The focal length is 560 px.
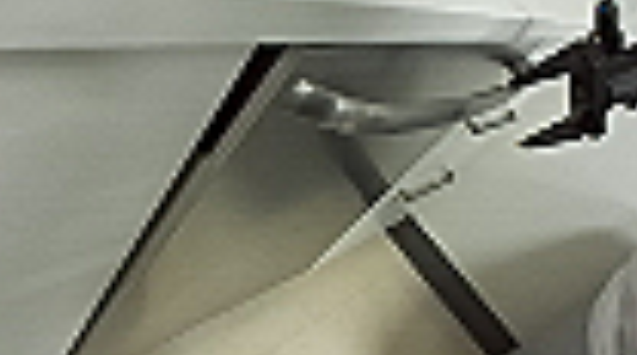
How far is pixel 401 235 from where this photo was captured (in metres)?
1.690

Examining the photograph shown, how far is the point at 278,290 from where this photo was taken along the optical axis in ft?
4.453

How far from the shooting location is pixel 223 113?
0.437m

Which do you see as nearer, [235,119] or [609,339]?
[235,119]

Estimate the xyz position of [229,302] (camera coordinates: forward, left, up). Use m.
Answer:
(1.026, 0.158, -0.226)

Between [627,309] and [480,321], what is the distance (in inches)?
25.83

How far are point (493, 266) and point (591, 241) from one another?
0.276 m

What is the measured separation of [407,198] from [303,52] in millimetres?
950

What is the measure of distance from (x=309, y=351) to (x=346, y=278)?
270 millimetres

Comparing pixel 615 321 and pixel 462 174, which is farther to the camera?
pixel 462 174

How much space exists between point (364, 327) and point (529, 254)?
1.584ft

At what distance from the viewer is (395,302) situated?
1.550m

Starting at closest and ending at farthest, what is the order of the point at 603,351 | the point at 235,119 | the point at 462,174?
the point at 235,119
the point at 603,351
the point at 462,174

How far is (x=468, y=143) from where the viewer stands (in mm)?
1266

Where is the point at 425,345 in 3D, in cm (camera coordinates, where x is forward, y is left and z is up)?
(150.3, -29.2, -45.7)

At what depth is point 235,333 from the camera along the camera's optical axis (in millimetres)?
1218

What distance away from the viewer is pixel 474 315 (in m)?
1.592

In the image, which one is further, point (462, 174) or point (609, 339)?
point (462, 174)

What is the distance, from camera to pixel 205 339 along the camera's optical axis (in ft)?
3.831

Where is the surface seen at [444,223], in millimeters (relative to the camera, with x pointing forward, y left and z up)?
(1589, -364, -133)

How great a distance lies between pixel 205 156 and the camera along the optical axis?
1.541 feet

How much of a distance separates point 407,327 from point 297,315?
34.8 centimetres

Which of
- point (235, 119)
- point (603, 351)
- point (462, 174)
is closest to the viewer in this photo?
point (235, 119)
